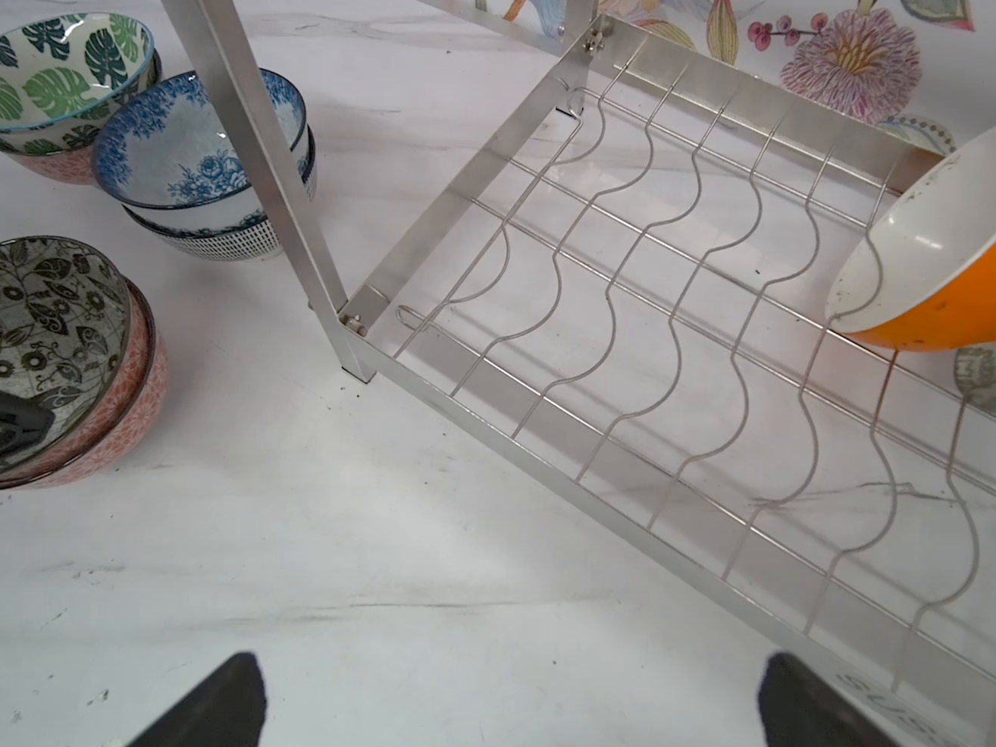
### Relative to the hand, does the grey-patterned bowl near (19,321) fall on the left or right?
Left for the grey-patterned bowl near (19,321).

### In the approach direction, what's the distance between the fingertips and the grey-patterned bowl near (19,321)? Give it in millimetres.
About 184 millimetres, forward only.

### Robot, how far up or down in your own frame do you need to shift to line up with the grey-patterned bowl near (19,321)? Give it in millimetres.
Should be 3 millimetres up.

